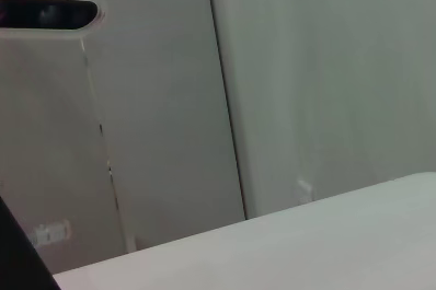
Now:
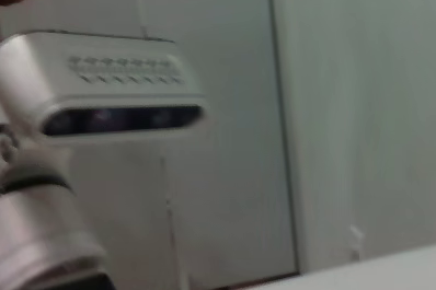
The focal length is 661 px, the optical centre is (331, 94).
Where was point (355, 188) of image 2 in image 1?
[300, 140]
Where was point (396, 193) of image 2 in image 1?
[340, 141]
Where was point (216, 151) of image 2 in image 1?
[156, 111]
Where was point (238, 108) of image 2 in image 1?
[177, 66]
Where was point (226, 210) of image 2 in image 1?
[170, 171]
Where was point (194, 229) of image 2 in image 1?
[138, 191]
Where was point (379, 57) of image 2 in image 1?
[318, 4]
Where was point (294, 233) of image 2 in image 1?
[241, 190]
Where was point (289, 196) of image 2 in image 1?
[235, 153]
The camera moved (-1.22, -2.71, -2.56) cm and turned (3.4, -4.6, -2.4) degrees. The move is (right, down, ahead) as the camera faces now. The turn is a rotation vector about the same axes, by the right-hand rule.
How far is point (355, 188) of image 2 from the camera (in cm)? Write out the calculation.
In image 1: (300, 140)
Lens distortion: small
Without the rotation = (300, 140) rotated by (-3.4, 4.6, 2.4) degrees = (350, 179)
Shift in y = 179 - 188 = -9 px, too small to triangulate
Estimated depth ≈ 167.8 cm
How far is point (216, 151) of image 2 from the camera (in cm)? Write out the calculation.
In image 1: (156, 111)
Lens distortion: small
Without the rotation = (156, 111) rotated by (-3.4, 4.6, 2.4) degrees = (210, 144)
Shift in y = 144 - 151 = -7 px, too small to triangulate
Estimated depth ≈ 212.4 cm
